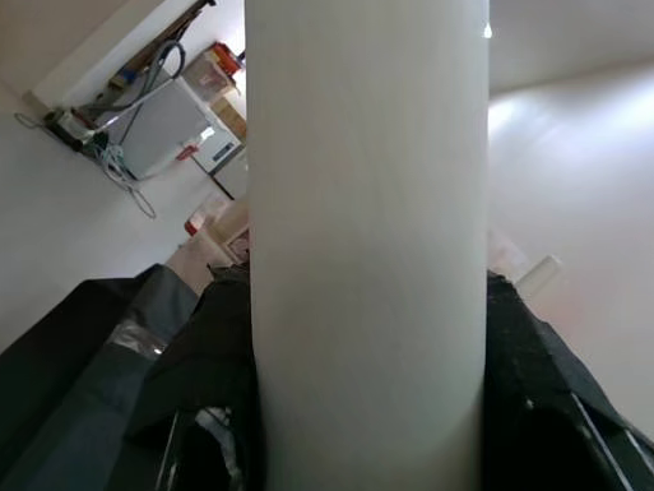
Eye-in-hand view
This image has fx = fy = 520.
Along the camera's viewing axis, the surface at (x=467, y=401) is 2.6 inches out.
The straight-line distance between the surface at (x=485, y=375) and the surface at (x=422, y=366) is 0.5 inches.
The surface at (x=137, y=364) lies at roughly 18.6 inches from the camera.
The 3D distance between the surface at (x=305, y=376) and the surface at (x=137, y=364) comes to 17.9 inches.
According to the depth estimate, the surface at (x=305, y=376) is 2.4 inches from the camera.
